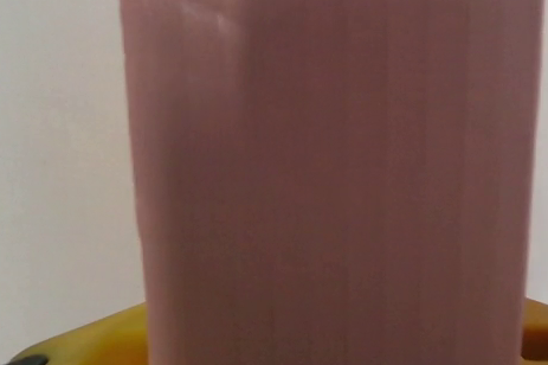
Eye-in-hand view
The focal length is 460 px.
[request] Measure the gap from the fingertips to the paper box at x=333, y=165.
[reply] My estimate: 56 millimeters.
